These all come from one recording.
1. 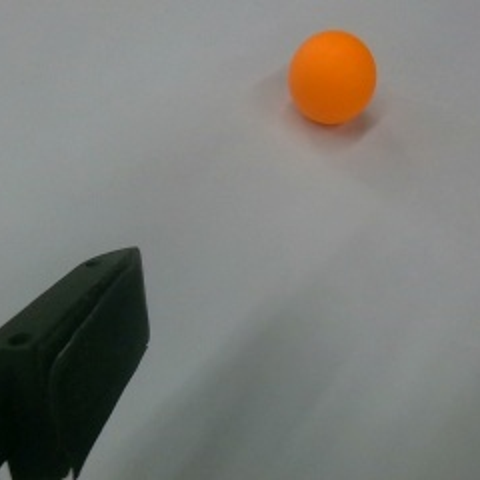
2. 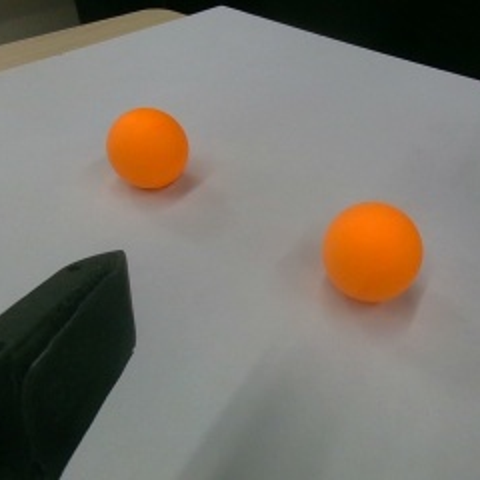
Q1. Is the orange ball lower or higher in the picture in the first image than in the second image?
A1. higher

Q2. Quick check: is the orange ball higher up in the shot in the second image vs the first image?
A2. no

